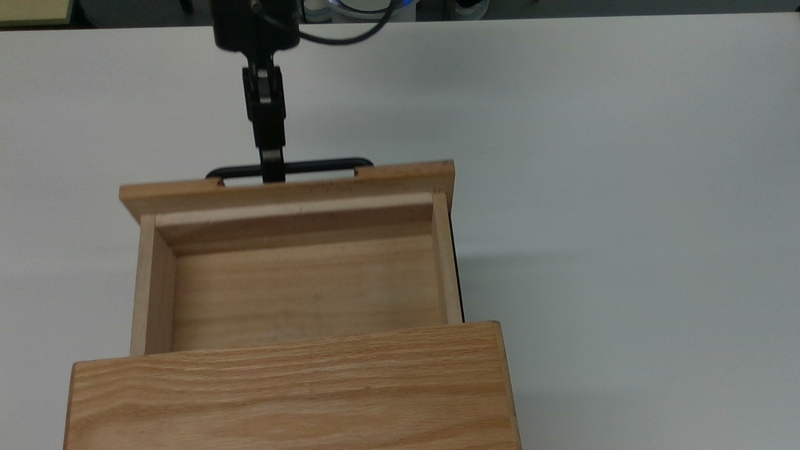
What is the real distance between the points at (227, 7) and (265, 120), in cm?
9.6
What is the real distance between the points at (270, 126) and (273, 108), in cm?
2.2
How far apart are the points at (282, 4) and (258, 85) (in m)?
0.07
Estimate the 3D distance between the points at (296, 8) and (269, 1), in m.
0.03
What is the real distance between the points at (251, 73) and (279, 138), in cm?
6.1
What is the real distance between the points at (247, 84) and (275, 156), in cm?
7.1
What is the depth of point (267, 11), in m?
0.56
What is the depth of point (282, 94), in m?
0.60
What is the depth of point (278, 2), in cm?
55.8
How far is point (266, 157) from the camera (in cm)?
62.8
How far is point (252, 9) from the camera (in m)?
0.55
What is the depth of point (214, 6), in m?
0.56
